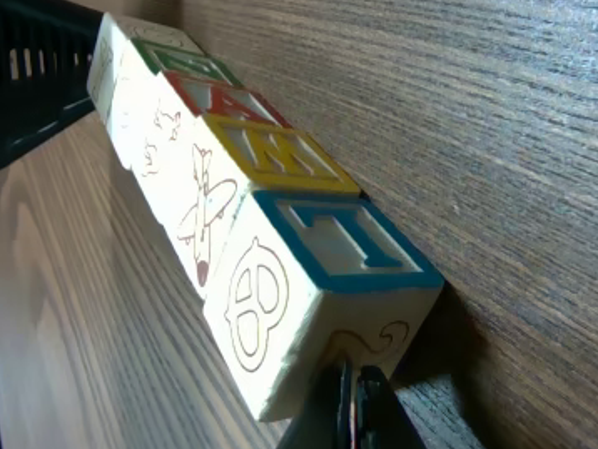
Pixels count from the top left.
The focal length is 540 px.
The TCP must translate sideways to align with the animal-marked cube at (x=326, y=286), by 0.004 m left.
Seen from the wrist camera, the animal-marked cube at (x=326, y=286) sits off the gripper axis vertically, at 0.023 m up.
